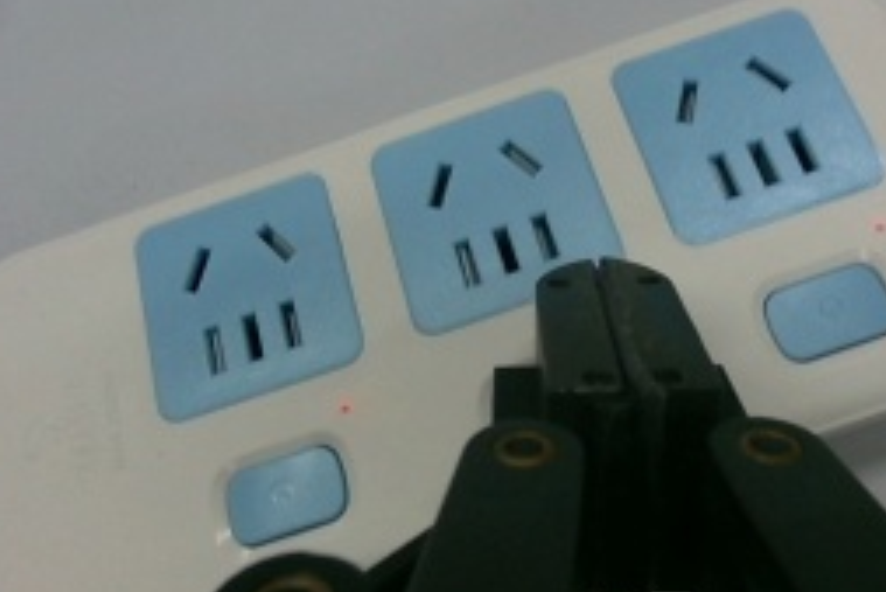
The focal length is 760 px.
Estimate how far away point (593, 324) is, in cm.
8.5
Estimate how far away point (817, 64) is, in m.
0.122
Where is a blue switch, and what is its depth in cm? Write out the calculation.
Pixel: (831, 313)
Edges: (819, 278), (843, 347)
Apparent size = sqrt((843 - 819)**2 + (347 - 278)**2) = 73 px
Real size ~ 1.1 cm
Distance from the camera = focal length * real size / apparent size = 760 * 1.1 / 73 = 11.5 cm
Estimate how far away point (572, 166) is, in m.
0.121
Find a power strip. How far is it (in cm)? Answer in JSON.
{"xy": [232, 352], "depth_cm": 11.8}
